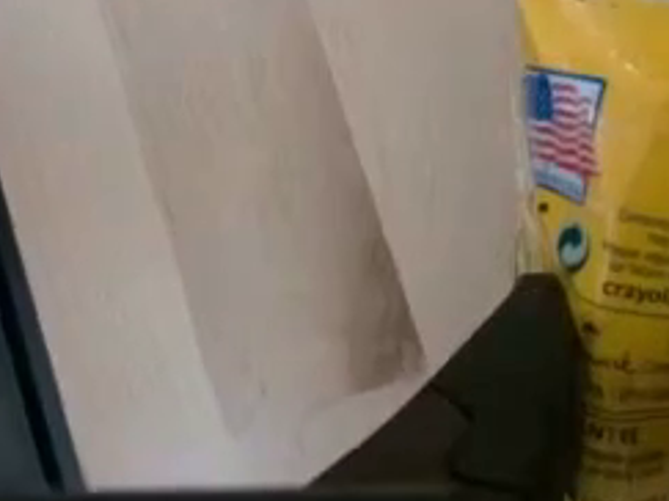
- depth to pixel column 496, row 72 (cm): 11.5
- depth to the yellow crayon box located at column 626, row 251 (cm): 8.4
- depth to pixel column 408, row 147 (cm): 12.5
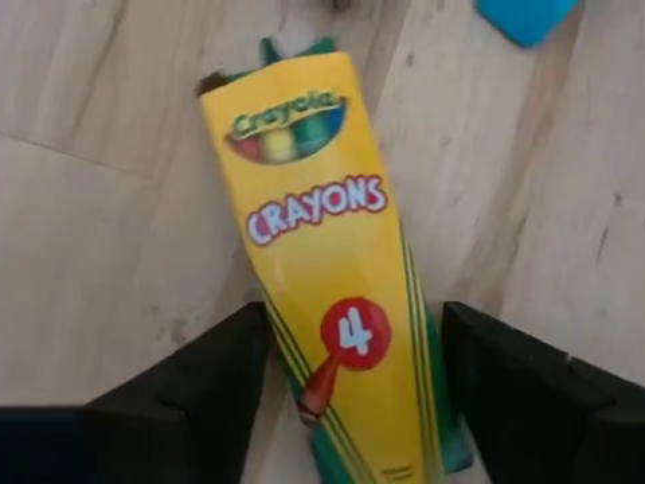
- depth to the yellow crayon box located at column 329, row 256 (cm): 8.9
- depth to pixel column 169, row 58 (cm): 10.8
- depth to pixel column 526, row 401 (cm): 7.1
